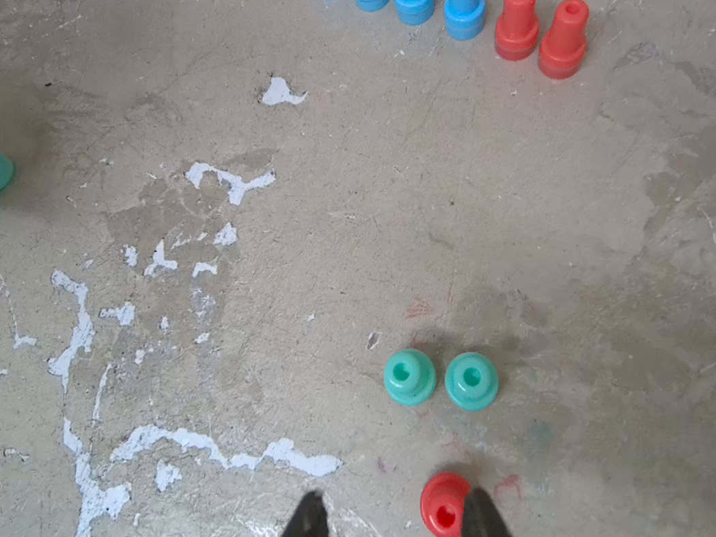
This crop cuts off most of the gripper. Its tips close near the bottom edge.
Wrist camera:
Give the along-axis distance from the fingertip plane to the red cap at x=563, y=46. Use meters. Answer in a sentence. The along-axis distance from the fingertips to the red cap at x=563, y=46 works out to 0.221 m.
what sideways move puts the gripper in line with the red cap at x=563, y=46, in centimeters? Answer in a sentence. The lateral shift required before the jaws line up with the red cap at x=563, y=46 is 9.6 cm right.
